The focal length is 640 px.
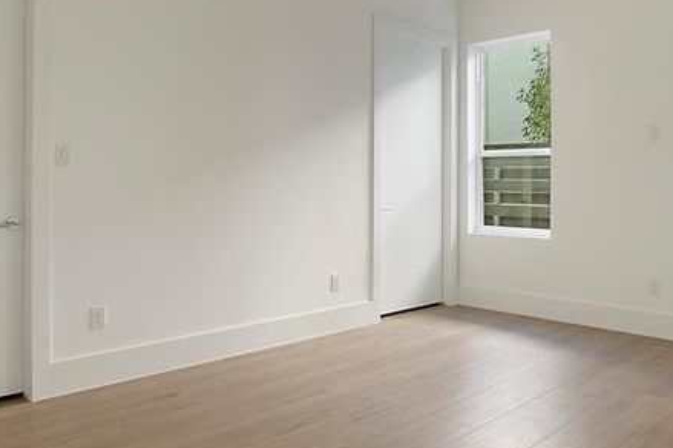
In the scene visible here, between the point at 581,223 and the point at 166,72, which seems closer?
the point at 166,72

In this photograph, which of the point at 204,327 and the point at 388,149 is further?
the point at 388,149

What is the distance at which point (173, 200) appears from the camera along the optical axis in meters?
4.04

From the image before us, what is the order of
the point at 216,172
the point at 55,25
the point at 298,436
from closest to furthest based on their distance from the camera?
the point at 298,436, the point at 55,25, the point at 216,172

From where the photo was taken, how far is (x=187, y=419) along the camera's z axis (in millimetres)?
3266

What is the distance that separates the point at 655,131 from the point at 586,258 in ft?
3.67

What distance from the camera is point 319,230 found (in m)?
4.79

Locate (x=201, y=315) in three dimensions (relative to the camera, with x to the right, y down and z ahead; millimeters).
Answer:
(-814, 556, 4200)

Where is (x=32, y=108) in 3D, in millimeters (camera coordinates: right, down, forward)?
(-1545, -612, 3519)

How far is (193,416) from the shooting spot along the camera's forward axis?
3.31 metres

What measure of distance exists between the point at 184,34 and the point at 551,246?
320cm

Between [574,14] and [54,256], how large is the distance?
13.2ft

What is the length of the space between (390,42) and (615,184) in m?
2.12

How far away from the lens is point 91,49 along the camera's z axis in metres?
3.69

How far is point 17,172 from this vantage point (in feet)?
11.7

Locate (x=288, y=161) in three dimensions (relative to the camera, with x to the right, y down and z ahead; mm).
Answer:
(-312, -447, 4583)

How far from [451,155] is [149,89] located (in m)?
2.86

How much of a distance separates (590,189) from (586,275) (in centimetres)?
68

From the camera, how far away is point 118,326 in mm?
3871

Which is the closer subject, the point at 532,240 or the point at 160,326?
the point at 160,326

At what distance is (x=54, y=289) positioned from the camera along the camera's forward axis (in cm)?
364

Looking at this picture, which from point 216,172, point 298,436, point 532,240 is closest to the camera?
point 298,436

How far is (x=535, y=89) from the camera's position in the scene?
5.35 metres
